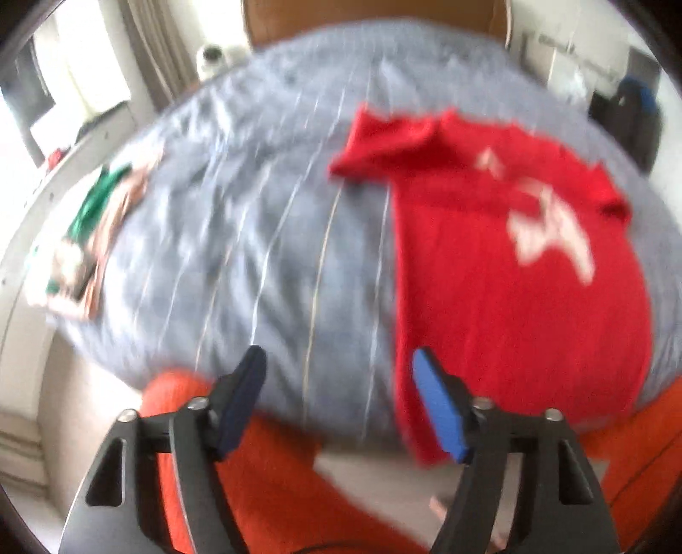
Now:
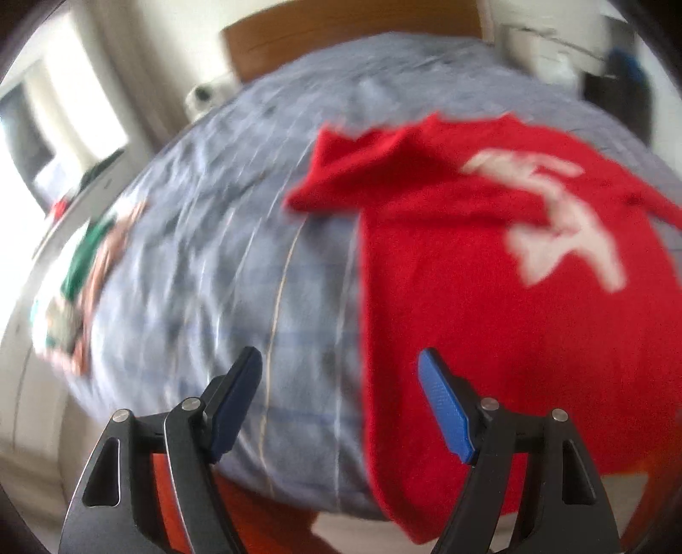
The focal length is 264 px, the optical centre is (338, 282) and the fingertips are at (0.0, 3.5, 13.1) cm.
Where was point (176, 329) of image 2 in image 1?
[215, 270]
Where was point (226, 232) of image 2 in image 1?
[265, 186]
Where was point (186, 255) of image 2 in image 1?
[222, 202]
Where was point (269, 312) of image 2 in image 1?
[315, 257]
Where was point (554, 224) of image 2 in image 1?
[543, 219]
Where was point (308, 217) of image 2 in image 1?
[343, 181]
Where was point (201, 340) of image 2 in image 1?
[245, 280]
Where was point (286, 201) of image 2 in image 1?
[327, 165]
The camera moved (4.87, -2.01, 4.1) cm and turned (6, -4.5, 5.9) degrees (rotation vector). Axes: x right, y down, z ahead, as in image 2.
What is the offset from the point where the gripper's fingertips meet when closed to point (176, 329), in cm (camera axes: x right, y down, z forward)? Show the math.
In image 1: (215, 270)
Lens distortion: too large to triangulate
Estimated depth: about 20.7 cm
Right of the camera: about -14.9 cm
Down from the camera: about 4.3 cm
Offset = (right, down, depth) - fingertips = (-14.9, 4.3, 20.7) - (0.0, 3.5, 13.1) = (-14.9, 0.8, 7.6) cm
Would closing now pinch that exact spot? no
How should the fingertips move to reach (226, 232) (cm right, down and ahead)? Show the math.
In image 1: (265, 186)
Lens distortion: small
With the camera's turn undone = (265, 186) rotated by (-6, 4.5, -5.9) degrees = (281, 224)
Disparity in x = 281 - 226 = 55 px
Pixels from centre = 281 - 338 = -57 px
Depth = (focal length * move right - pixels from centre * move ahead) / disparity = (264 * 4.87 - (-57) * 4.1) / 55 = (1285.68 - (-233.7)) / 55 = 1519.38 / 55 = 27.6 cm
Right of the camera: about -12.7 cm
Down from the camera: about -5.7 cm
Offset = (right, down, depth) - fingertips = (-12.7, -5.7, 27.6) - (0.0, 3.5, 13.1) = (-12.7, -9.2, 14.5) cm
Would closing now pinch that exact spot? no
